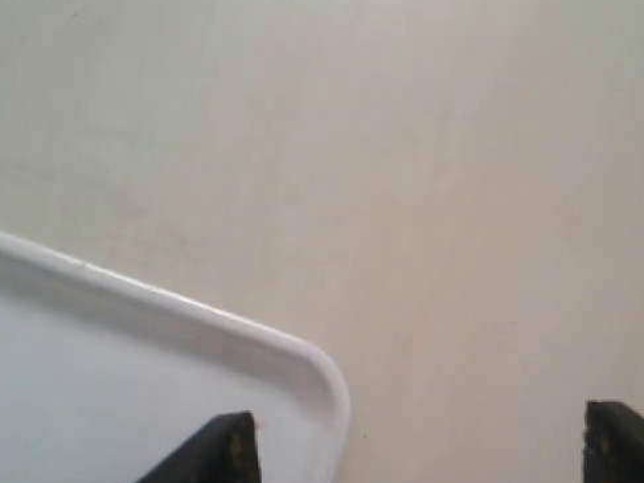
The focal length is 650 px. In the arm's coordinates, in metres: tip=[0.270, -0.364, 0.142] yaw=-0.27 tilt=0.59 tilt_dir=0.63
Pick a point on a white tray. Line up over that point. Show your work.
White tray: at (111, 367)
Where the gripper would land: (266, 393)
Gap right in the image: about -0.056 m
Gap up in the image: about 0.011 m
Image right, in the arm's axes = (cos(yaw), sin(yaw)) = (cos(-0.27), sin(-0.27)) = (0.964, -0.267)
Image up, in the arm's axes = (-sin(yaw), cos(yaw)) = (0.267, 0.964)
Move = gap right * image right + gap up * image up = -0.056 * (0.964, -0.267) + 0.011 * (0.267, 0.964) = (-0.051, 0.026) m
Target = tip + move = (0.270, -0.364) + (-0.051, 0.026) = (0.219, -0.338) m
Distance to move = sqrt((-0.051)^2 + 0.026^2) = 0.057 m
Already lined up (within 0.02 m)? 0.057 >= 0.02, so no
